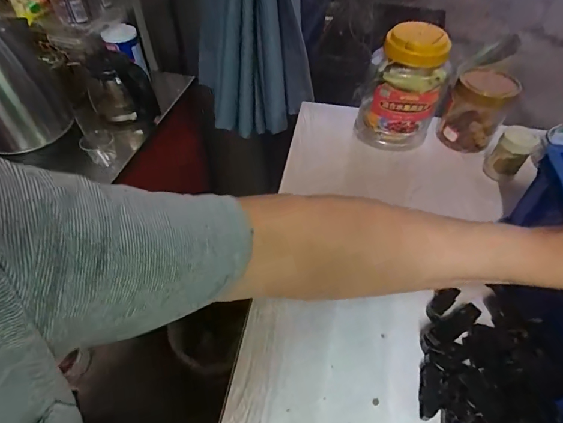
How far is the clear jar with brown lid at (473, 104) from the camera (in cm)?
55.6
